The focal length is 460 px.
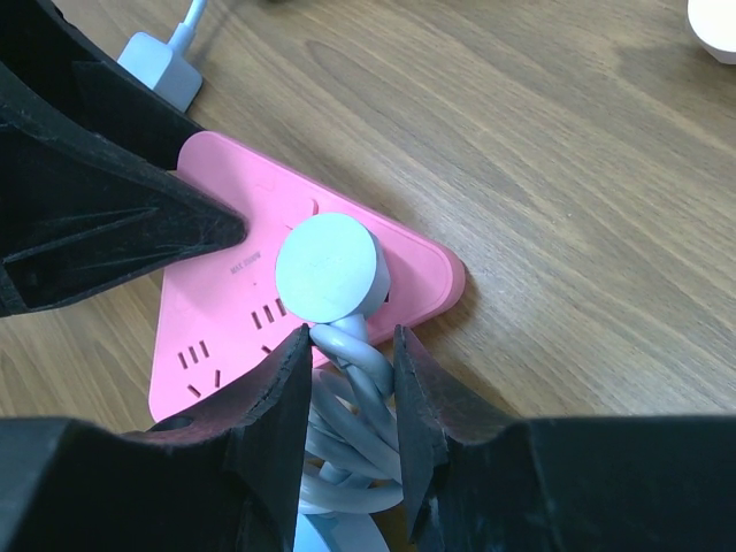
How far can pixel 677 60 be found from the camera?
0.577 ft

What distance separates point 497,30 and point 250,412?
20.4cm

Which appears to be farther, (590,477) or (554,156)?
(554,156)

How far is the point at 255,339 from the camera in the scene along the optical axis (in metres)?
0.19

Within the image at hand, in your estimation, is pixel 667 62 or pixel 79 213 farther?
pixel 667 62

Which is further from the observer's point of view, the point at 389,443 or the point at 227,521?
the point at 389,443

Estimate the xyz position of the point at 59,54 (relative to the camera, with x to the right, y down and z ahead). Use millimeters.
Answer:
(-121, -87, 174)

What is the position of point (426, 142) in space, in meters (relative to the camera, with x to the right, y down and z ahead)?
(0.026, -0.064, 0.211)

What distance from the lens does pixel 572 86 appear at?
0.19m

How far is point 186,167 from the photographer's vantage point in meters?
0.20

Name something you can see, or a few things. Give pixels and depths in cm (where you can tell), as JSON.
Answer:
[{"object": "pale blue round plug", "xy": [324, 268], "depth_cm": 14.5}, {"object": "pale blue adaptor", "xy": [162, 63], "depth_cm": 25.3}, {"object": "bundled pale blue cable", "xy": [358, 427]}]

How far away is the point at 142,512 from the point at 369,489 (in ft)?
0.40

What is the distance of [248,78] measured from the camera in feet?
0.86

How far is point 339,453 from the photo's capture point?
5.51 inches

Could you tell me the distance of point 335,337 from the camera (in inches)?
5.32

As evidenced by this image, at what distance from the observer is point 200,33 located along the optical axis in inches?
11.24

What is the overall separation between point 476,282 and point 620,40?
0.381 ft

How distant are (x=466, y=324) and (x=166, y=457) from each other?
6.19 inches
